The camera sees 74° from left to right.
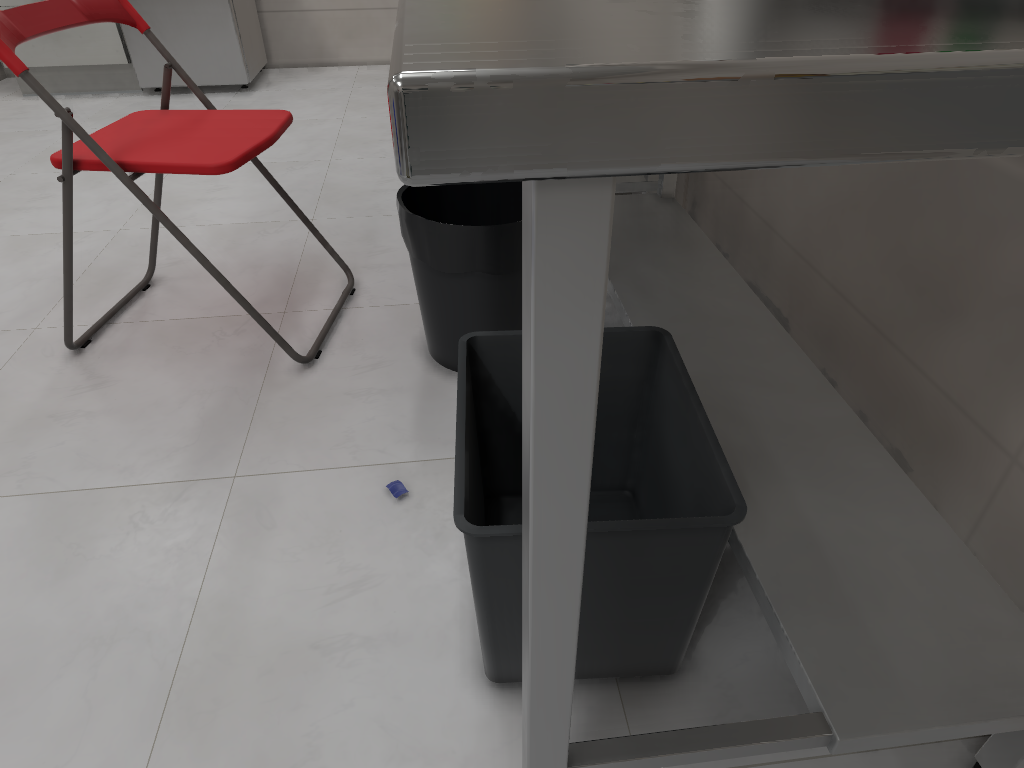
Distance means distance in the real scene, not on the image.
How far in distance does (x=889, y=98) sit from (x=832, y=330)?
3.414ft

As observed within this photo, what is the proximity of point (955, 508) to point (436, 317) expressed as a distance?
97.1cm

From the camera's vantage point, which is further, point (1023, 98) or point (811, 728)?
point (811, 728)

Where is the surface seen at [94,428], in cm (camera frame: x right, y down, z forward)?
(-83.7, 8.9, 136.0)

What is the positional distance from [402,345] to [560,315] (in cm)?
129.2

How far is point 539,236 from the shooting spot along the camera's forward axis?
310 millimetres

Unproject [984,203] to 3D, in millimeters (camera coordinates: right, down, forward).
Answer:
(588, -225, 844)

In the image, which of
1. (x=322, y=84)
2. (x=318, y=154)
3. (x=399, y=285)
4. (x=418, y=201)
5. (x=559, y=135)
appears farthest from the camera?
(x=322, y=84)

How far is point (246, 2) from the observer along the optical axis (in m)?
3.64

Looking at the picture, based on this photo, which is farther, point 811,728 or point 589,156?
point 811,728

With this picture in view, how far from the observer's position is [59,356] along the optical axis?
157.1 centimetres

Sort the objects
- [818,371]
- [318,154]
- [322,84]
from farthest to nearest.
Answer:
1. [322,84]
2. [318,154]
3. [818,371]

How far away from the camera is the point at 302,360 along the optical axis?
150.3 cm

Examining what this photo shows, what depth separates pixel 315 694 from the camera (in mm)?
908

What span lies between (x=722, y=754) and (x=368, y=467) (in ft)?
2.59

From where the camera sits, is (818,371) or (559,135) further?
(818,371)

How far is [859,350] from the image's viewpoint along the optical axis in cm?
112.4

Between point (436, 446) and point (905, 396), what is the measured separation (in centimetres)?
79.8

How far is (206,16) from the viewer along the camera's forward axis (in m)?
3.36

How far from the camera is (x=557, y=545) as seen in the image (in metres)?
0.44

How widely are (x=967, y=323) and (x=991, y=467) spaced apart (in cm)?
18.7

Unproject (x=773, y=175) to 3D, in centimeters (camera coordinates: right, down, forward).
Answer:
(52.7, -42.0, 136.5)

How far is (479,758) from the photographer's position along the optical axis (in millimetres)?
839
